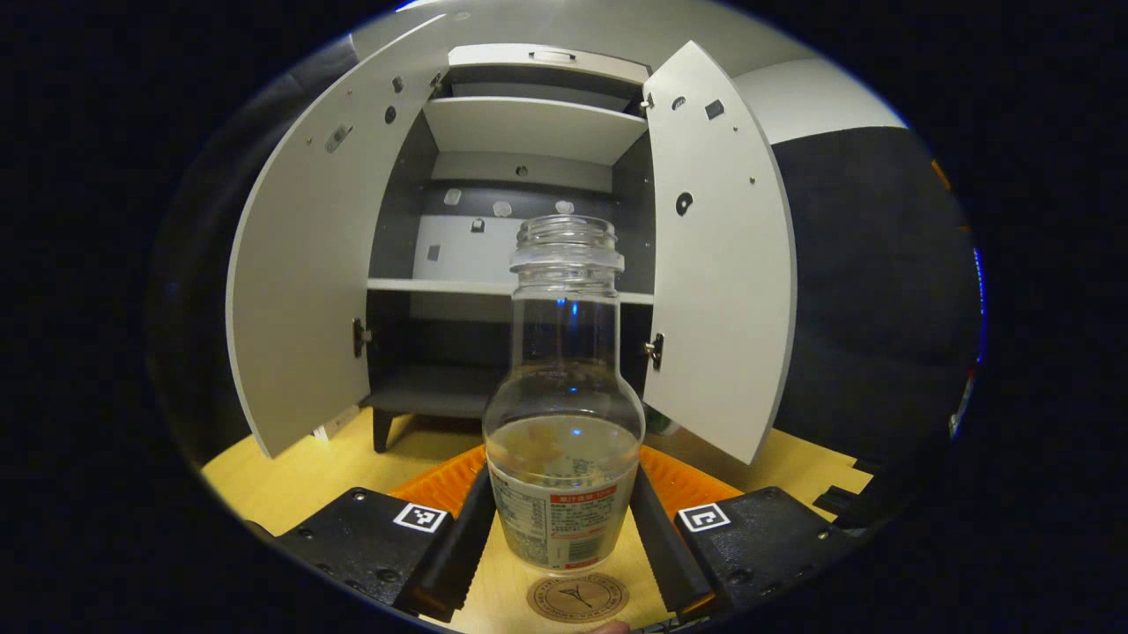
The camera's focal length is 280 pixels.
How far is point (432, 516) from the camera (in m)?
0.064
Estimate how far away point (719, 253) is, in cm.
28.3
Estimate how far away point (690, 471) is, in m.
0.103
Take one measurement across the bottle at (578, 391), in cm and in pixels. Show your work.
True size: about 5.0 cm
Endpoints: (490, 402), (628, 386)
Apparent size = sqrt((628 - 490)^2 + (402 - 386)^2) = 139 px
